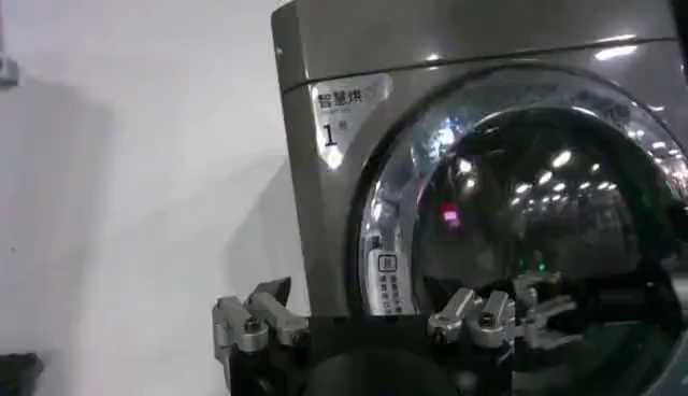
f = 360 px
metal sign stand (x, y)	metal sign stand not visible
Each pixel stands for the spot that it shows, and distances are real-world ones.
line length point (622, 145) to point (105, 136)	141 centimeters
point (94, 183) camera distance	116 centimeters
door position in the image	(536, 203)
